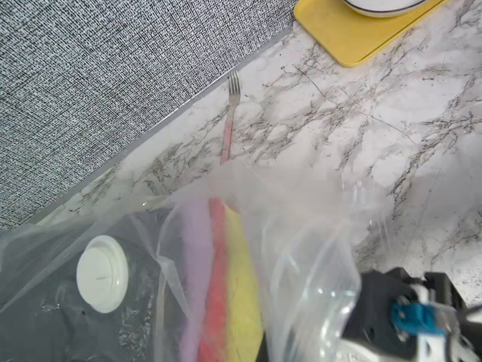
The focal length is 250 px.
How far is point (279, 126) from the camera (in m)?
0.470
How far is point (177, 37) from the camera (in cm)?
48.0
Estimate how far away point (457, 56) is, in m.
0.433
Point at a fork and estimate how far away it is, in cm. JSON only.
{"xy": [235, 90], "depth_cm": 51.8}
